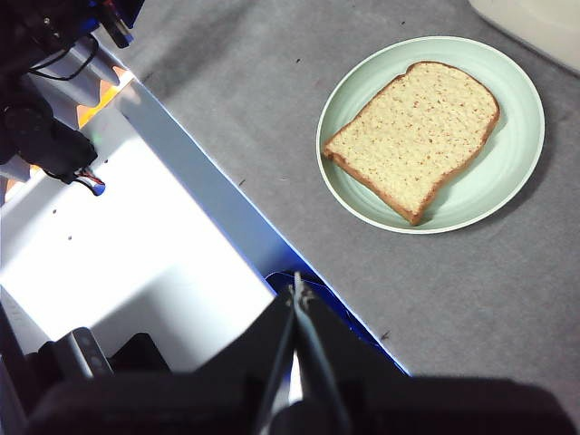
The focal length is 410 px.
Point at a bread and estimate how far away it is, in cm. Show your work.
Location: (426, 126)
Edges: (368, 187), (466, 73)
Size in pixels = √((466 − 368)² + (187 − 73)²) = 150 px
Real size ≈ 14.2 cm
Depth = focal length × real size / size in pixels = 410 × 14.2 / 150 = 38.8 cm
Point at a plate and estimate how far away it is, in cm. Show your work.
Location: (502, 168)
Edges: (317, 135), (543, 135)
Size in pixels = 543 − 317 = 226 px
Real size ≈ 19.6 cm
Depth = focal length × real size / size in pixels = 410 × 19.6 / 226 = 35.6 cm
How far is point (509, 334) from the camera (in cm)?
32.8
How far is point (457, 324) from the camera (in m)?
0.342
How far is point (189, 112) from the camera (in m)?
0.502
